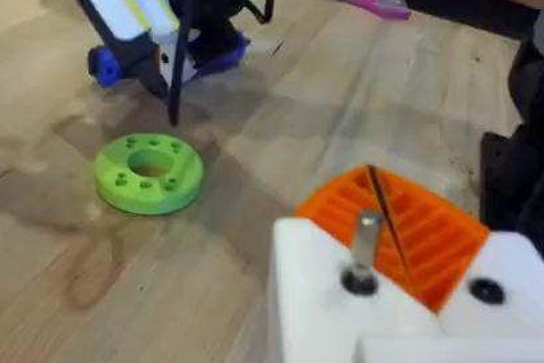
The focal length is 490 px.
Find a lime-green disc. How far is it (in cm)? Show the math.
Pixel: (149, 166)
Edges: (95, 174), (202, 174)
Span in the image = 202 - 95 = 107 px
Actual span ~ 8.5 cm
Depth = focal length * actual span / span in the image = 490 * 8.5 / 107 = 38.9 cm
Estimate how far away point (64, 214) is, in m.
0.369
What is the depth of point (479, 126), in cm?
58.8
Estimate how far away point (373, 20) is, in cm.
82.0
